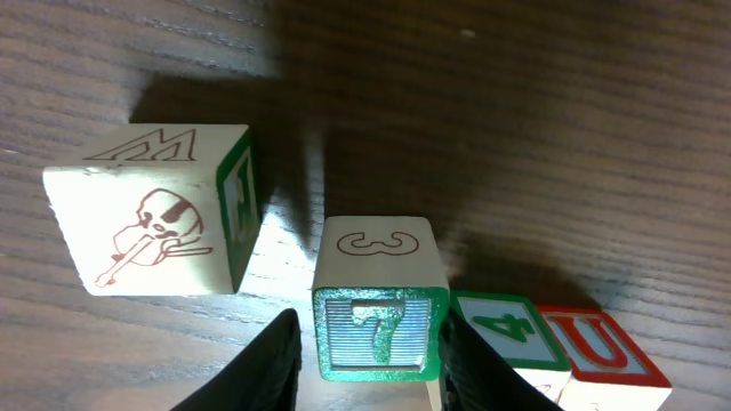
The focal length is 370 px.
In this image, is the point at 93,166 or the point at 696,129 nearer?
the point at 93,166

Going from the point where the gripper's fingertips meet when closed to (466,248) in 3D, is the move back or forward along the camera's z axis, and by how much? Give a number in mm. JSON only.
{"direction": "forward", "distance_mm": 18}

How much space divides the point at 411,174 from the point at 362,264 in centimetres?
2.9

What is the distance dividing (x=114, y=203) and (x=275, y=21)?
0.051 meters

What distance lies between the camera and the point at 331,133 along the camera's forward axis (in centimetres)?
9.4

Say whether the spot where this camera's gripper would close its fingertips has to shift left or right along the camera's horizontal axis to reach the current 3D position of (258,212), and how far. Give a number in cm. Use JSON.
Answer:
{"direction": "left", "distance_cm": 2.8}

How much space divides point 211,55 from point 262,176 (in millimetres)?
31

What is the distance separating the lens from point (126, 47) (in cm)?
8.3

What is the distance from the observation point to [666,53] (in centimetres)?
8.8

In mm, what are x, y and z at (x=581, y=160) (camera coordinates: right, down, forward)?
(60, -12, 101)

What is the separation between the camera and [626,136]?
0.098 metres

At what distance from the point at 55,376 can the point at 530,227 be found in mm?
170

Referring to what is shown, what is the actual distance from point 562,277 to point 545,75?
0.066 meters

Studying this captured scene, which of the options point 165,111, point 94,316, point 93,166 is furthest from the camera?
point 94,316

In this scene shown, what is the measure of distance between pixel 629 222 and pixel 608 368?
0.141 feet

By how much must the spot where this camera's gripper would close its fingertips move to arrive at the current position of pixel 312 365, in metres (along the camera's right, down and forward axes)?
(-0.018, 0.024, 0.039)

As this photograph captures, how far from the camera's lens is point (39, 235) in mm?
105

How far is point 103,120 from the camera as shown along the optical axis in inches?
3.56

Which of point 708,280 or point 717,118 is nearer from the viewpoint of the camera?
point 717,118

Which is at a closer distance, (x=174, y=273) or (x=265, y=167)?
(x=174, y=273)

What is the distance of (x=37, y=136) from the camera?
0.092 m

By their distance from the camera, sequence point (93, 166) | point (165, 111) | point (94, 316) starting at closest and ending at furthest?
point (93, 166) → point (165, 111) → point (94, 316)

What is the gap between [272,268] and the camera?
113mm

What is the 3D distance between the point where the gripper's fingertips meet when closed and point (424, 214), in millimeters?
38

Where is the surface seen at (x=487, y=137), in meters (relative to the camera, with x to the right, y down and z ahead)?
(0.033, -0.017, 0.096)

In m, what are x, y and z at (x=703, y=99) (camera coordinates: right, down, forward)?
(0.087, -0.027, 0.094)

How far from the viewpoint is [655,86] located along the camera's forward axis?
0.092 m
